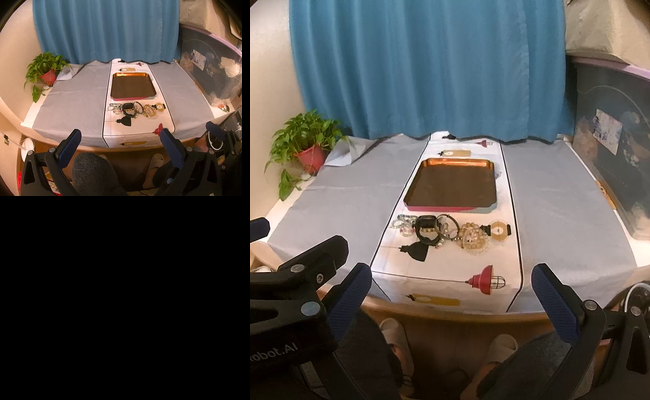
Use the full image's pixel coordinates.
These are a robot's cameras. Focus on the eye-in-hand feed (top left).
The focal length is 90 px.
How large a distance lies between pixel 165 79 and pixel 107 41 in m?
0.55

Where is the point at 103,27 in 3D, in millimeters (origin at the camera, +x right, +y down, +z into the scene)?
(-129, -576, 534)

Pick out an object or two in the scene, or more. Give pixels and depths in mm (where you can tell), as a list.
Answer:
- tray (132, 98): 476 mm
- dark bangle (140, 105)
- black watch (128, 107): 437 mm
- potted plant (45, 71): 543 mm
- blue curtain (105, 30): 565 mm
- white table runner (136, 128): 378 mm

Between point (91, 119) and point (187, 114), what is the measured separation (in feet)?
1.61

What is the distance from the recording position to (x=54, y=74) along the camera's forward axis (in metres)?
0.60

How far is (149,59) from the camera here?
27.57 inches

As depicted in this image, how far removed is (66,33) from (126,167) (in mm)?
1255

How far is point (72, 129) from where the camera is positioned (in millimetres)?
386

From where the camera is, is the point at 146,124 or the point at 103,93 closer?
the point at 146,124

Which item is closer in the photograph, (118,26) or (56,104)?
(56,104)

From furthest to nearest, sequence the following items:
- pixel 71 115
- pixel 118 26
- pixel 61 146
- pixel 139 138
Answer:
1. pixel 118 26
2. pixel 71 115
3. pixel 139 138
4. pixel 61 146

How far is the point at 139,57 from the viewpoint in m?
0.72

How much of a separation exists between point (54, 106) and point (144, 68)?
71.8cm

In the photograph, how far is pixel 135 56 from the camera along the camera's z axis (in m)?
0.71

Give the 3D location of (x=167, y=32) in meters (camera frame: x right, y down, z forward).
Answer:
(0.390, -0.577, 0.526)

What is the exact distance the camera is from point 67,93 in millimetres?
562

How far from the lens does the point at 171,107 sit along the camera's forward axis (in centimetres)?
43.5

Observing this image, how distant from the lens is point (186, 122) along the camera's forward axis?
0.37m
